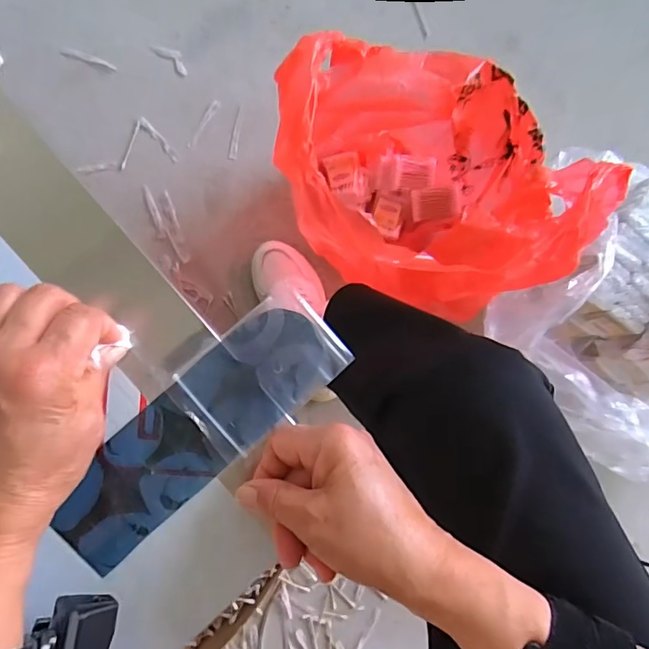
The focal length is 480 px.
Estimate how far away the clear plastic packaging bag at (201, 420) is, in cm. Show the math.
Edge pixels: (64, 541), (321, 321)
Physical size ≈ 21.2 cm
Size in pixels = √((321 - 64)² + (541 - 321)²) = 338 px
Distance = focal length × physical size / size in pixels = 480 × 21.2 / 338 = 30.1 cm
